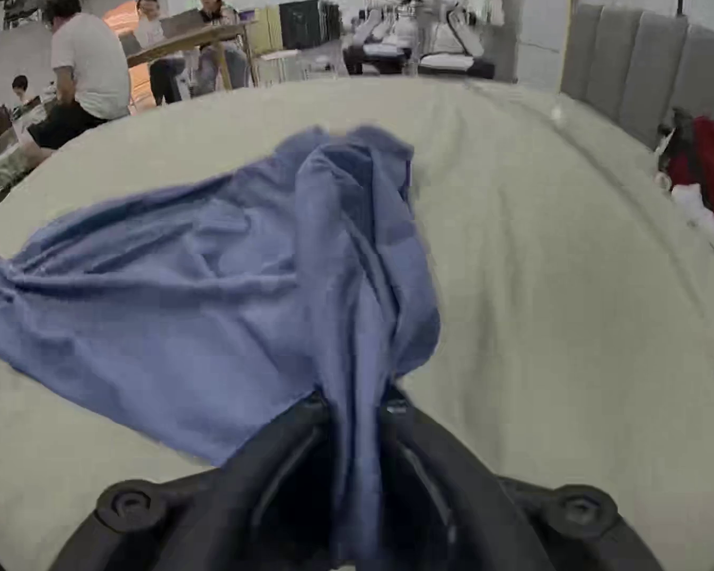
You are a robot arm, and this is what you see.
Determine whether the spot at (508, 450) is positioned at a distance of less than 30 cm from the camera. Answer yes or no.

yes

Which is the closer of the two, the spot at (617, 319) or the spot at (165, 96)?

the spot at (617, 319)

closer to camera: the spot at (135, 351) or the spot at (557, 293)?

the spot at (135, 351)

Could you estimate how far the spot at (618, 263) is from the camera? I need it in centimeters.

22.8 cm

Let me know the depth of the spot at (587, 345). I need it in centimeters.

18.1 cm

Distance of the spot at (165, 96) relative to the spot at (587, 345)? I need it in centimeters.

293.9 cm

